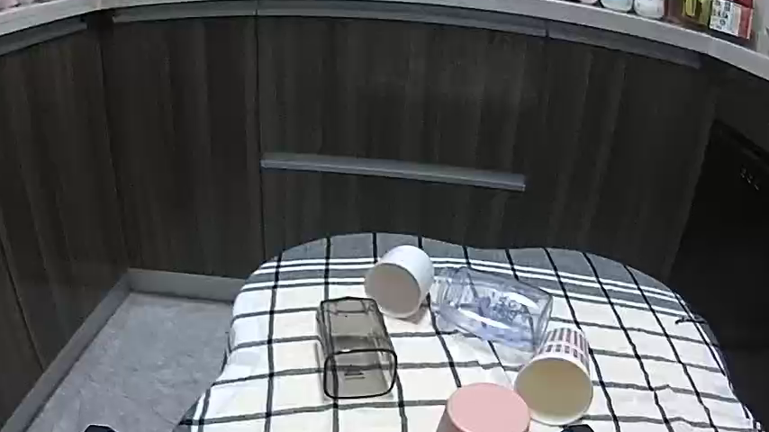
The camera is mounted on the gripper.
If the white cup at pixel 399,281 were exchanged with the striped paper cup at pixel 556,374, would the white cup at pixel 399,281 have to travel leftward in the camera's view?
no
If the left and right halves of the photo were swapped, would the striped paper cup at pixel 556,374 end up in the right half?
no
